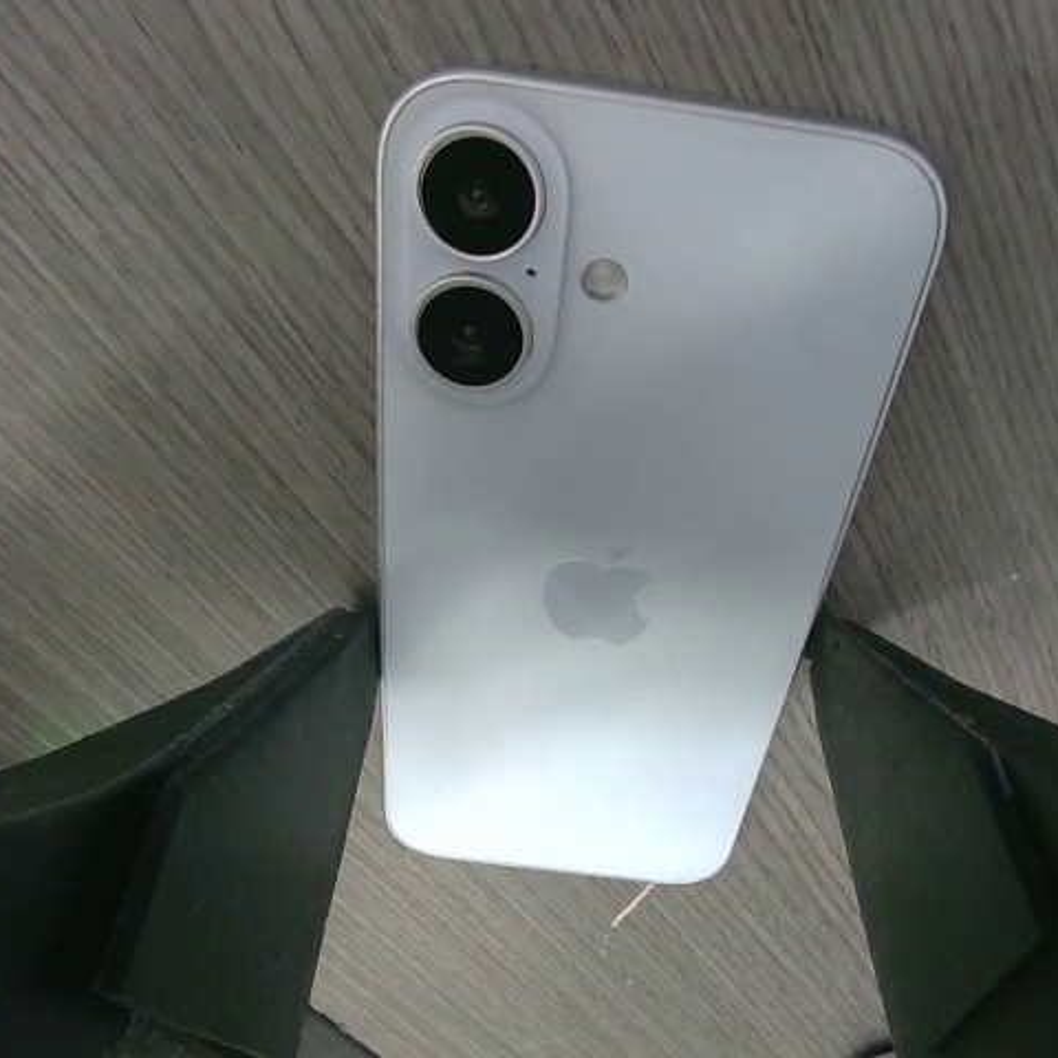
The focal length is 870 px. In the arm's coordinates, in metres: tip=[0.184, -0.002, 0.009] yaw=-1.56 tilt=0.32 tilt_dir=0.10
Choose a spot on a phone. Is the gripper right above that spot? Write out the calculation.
Phone: pixel (651, 298)
Going straight down, the gripper lands at: (593, 639)
Offset right in the image ≈ 0.009 m
Offset up in the image ≈ 0.061 m
Image right, in the arm's axes = (cos(yaw), sin(yaw)) = (cos(-1.56), sin(-1.56)) = (0.011, -1.000)
Image up, in the arm's axes = (-sin(yaw), cos(yaw)) = (1.000, 0.011)
Move = offset right · image right + offset up · image up = 0.009 · (0.011, -1.000) + 0.061 · (1.000, 0.011) = (0.061, -0.008) m
Target = tip + move = (0.184, -0.002) + (0.061, -0.008) = (0.245, -0.010) m
Length of the move = √(0.061² + (-0.008)²) = 0.062 m
Lined up (within 0.02 m)? 0.062 ≥ 0.02, so no
